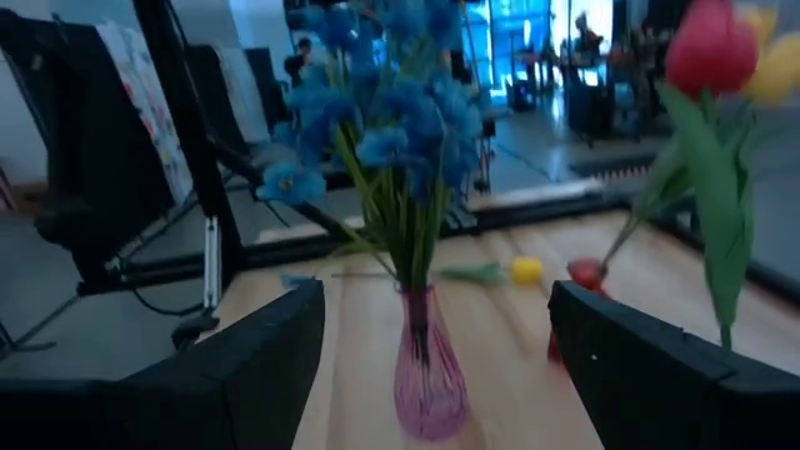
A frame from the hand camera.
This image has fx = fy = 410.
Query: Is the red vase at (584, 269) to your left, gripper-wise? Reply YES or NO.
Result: NO
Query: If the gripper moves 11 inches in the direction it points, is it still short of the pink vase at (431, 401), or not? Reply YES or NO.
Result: NO
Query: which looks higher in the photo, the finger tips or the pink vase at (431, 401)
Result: The finger tips
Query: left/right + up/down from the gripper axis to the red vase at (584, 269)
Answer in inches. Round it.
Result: Right by 6 inches / down by 5 inches
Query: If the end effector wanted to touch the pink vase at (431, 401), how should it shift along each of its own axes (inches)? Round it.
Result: Right by 1 inch / down by 8 inches / forward by 7 inches
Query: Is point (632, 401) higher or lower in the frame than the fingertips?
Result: Lower
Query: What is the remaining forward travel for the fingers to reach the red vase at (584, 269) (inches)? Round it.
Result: Around 10 inches
